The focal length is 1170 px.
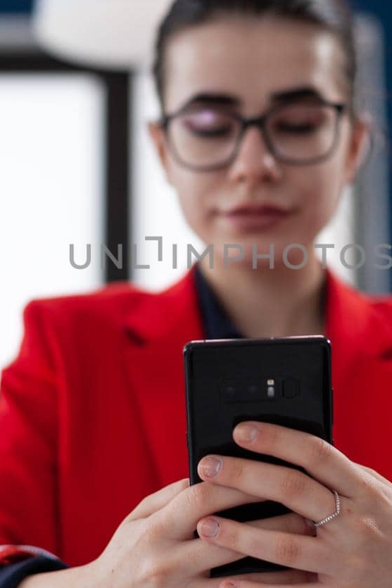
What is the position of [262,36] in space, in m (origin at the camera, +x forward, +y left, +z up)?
(0.98, -0.06, 0.22)

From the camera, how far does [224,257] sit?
101 cm

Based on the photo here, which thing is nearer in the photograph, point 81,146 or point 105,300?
point 105,300

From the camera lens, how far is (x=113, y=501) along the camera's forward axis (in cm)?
88

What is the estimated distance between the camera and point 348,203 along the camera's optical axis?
1200 mm

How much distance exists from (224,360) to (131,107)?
265cm

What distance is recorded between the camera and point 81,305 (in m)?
1.04

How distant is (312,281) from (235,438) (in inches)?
15.9

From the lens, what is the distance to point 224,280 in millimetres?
1016

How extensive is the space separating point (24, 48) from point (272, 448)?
275cm

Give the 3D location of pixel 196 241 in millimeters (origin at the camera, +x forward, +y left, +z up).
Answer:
(1013, -1, 46)

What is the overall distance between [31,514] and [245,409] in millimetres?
356

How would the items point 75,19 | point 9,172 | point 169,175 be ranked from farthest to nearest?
point 9,172, point 75,19, point 169,175

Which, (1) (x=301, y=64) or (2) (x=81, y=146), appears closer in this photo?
(1) (x=301, y=64)

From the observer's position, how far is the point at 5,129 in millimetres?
3168

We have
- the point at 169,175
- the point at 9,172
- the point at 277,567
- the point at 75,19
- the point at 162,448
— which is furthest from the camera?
the point at 9,172

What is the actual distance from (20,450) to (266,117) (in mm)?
331

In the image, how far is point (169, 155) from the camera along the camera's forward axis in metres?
1.01

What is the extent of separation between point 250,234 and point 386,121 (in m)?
1.99

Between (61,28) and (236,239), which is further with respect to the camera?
(61,28)

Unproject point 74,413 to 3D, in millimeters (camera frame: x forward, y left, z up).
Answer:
(963, 99, -97)

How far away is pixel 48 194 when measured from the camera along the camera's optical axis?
122 inches

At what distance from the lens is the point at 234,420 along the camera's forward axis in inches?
24.3
